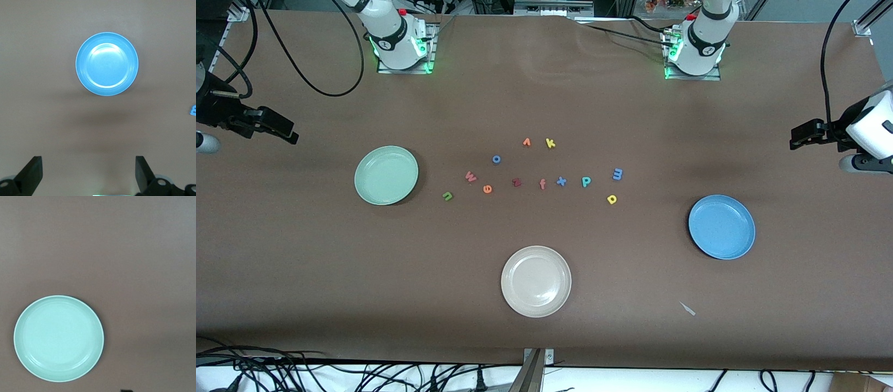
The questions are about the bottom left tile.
[request] Can you estimate how wide the green plate seen at (58, 338) actually is?
(A) 3.9 in (B) 2.0 in (C) 1.0 in (D) 7.9 in
[reply] (D) 7.9 in
[request] How far back from the lens is the green plate seen at (58, 338)?
(A) 50.9 in (B) 22.9 in (C) 34.1 in
[reply] (B) 22.9 in
